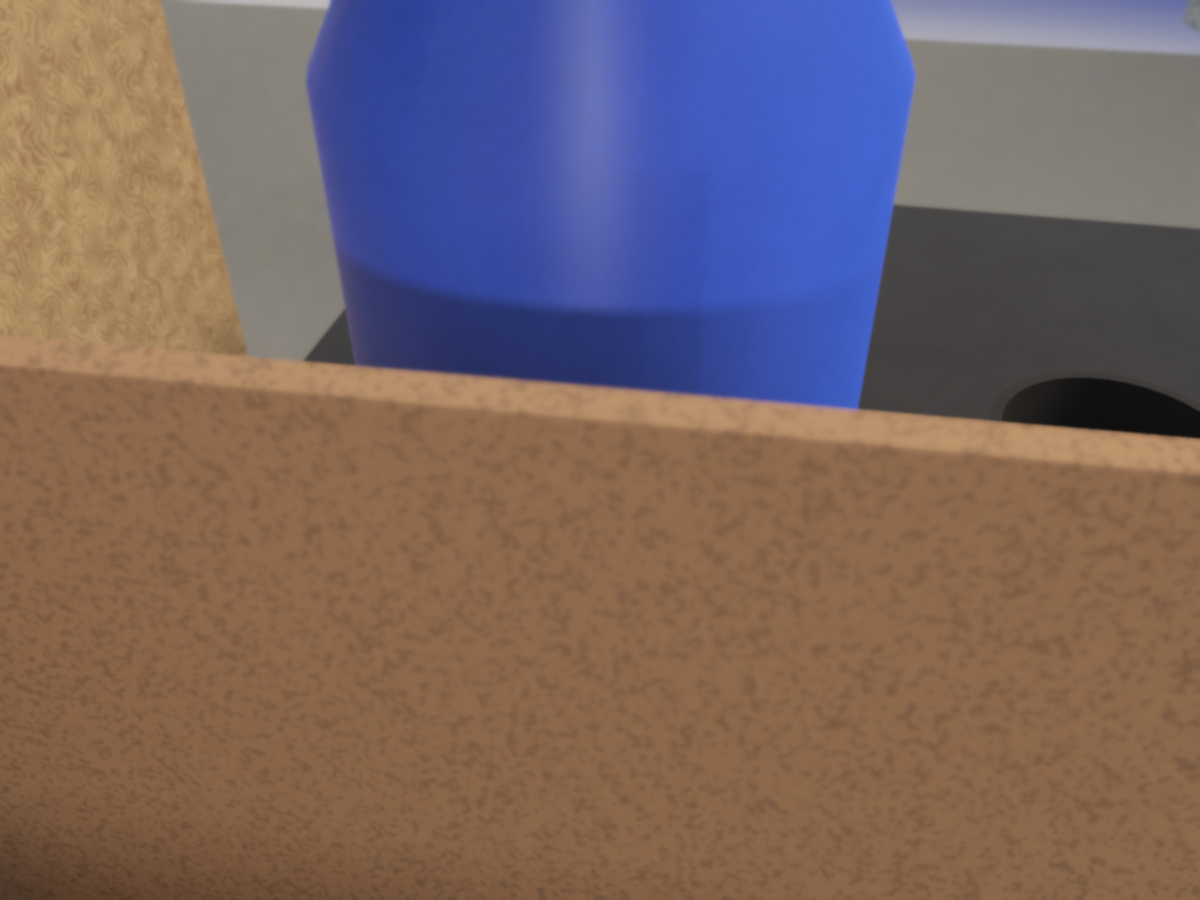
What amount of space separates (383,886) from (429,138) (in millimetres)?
115

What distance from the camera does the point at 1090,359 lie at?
51.7 centimetres

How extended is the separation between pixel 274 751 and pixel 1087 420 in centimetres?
25.0

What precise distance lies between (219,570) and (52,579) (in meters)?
0.024

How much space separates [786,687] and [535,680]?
0.030 meters

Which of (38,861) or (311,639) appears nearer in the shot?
(311,639)

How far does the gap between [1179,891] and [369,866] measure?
11.4 centimetres

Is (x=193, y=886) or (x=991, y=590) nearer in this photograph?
(x=991, y=590)

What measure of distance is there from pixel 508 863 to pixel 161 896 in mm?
68

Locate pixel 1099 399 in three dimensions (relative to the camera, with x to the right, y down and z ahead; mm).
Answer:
(143, -14, 302)

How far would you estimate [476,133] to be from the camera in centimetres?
12.3

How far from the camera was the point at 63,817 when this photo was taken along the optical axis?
0.170 meters

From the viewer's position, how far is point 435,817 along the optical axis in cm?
15.2

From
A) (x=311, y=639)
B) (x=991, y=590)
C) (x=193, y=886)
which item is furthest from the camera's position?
(x=193, y=886)

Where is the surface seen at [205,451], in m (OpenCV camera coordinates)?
(-0.043, 0.000, 0.115)

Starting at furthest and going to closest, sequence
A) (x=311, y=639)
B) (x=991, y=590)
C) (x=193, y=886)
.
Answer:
1. (x=193, y=886)
2. (x=311, y=639)
3. (x=991, y=590)

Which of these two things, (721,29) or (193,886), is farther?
(193,886)

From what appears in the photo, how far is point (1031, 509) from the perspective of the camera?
0.102 m

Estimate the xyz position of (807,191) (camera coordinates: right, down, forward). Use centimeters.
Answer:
(2.6, -3.2, 13.0)

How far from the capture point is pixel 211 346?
80.3 cm

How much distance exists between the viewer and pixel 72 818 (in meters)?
0.170

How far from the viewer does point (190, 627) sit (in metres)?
0.135

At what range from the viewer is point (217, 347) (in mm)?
811
